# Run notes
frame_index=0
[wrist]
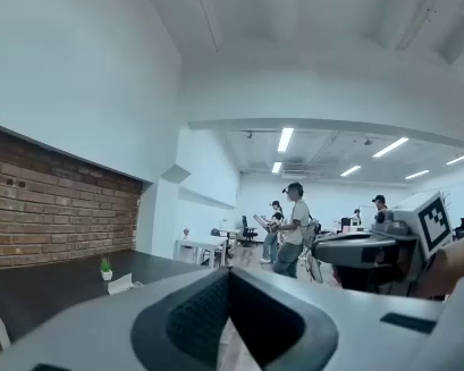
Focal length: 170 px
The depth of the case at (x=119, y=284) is two feet.
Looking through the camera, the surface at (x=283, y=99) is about five feet away.
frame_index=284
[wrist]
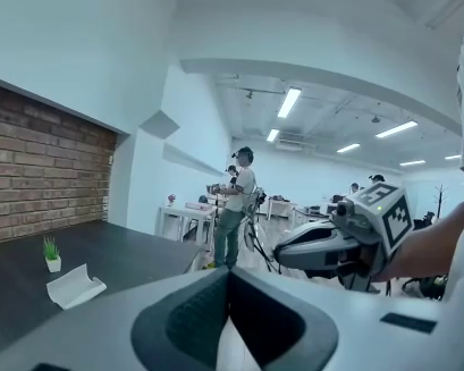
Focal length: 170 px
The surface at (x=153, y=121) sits four feet from the camera.
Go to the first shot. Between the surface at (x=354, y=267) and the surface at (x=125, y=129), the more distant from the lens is the surface at (x=125, y=129).
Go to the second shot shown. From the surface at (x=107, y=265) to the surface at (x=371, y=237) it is three feet.
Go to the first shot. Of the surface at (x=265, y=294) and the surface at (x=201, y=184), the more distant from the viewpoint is the surface at (x=201, y=184).
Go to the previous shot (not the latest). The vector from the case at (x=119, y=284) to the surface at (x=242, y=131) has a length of twelve feet.
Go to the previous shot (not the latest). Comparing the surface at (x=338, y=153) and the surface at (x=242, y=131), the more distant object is the surface at (x=338, y=153).
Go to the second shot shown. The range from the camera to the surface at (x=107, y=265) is two feet.
